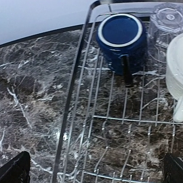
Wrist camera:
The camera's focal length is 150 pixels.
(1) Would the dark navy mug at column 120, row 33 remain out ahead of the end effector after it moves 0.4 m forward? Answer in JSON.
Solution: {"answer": false}
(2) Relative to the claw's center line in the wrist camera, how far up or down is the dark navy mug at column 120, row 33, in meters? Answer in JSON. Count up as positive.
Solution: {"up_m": 0.061}
